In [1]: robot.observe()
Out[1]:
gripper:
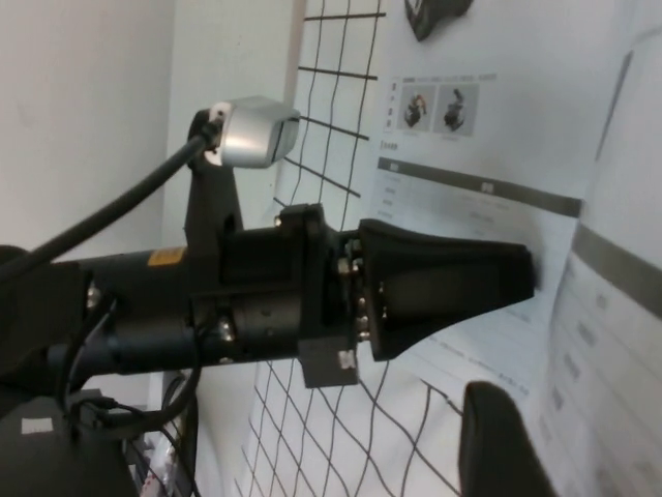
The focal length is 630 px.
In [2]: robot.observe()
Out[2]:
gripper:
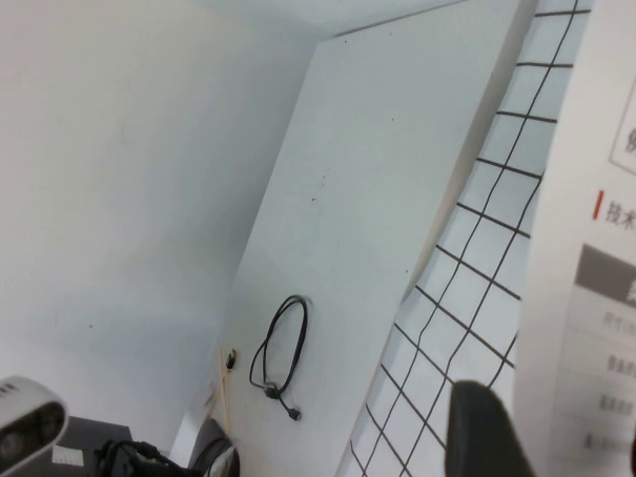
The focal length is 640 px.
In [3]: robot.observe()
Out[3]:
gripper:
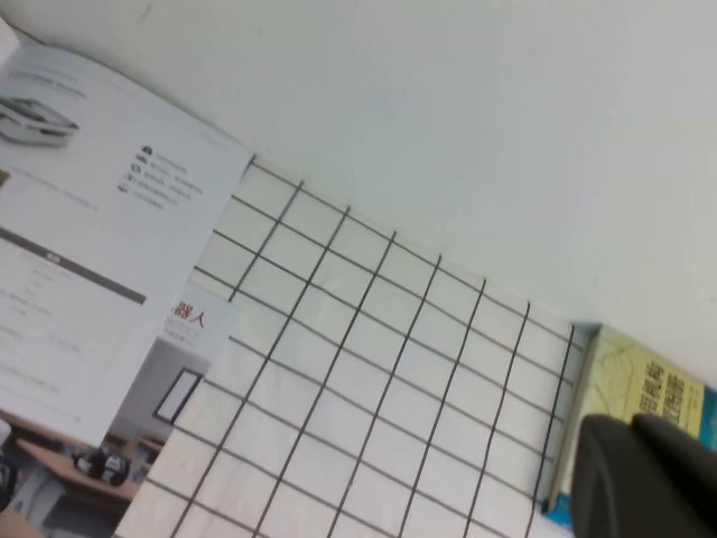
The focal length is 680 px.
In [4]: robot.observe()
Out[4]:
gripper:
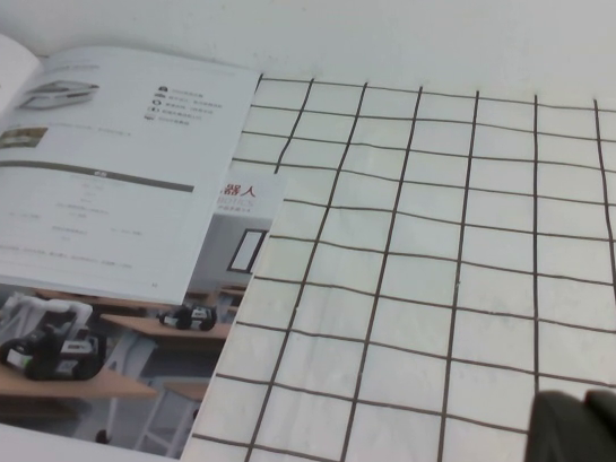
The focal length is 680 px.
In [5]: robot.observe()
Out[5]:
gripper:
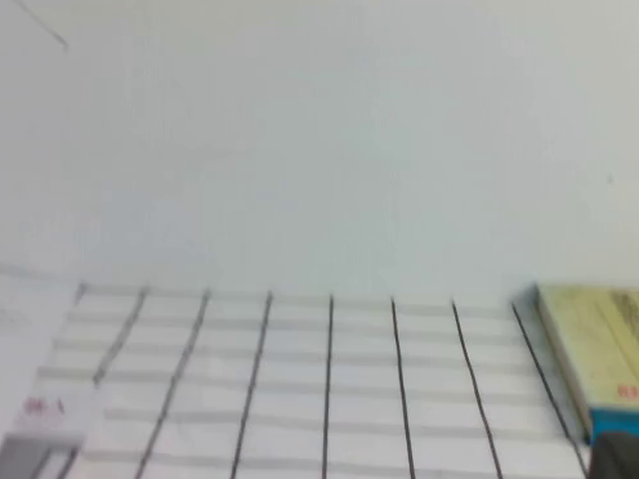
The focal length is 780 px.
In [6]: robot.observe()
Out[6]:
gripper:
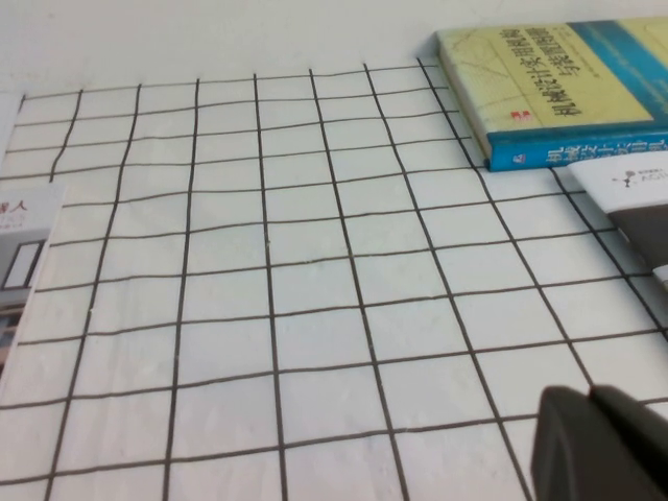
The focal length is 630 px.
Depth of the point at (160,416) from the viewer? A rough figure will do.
29 centimetres.

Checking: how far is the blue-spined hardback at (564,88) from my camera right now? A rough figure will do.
46 centimetres.

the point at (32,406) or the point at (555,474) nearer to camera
The point at (555,474).

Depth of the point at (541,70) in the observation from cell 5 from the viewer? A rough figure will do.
53 centimetres.

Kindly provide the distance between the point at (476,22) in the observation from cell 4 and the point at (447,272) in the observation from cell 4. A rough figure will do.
23 centimetres.

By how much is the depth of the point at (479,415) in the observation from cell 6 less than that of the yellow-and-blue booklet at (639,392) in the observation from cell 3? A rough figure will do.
31 centimetres.

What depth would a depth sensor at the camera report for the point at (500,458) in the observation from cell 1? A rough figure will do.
9 centimetres.

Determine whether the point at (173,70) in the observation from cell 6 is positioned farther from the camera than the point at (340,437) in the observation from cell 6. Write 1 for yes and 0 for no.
1

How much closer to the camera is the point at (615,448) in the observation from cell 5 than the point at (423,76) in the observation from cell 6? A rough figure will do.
43 centimetres.

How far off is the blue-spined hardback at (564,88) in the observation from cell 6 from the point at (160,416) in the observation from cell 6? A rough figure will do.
36 centimetres.

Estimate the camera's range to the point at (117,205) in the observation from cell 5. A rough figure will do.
58 centimetres.

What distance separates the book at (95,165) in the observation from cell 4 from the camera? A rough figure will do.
51 centimetres.

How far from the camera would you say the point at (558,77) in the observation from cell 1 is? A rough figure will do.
27 centimetres.

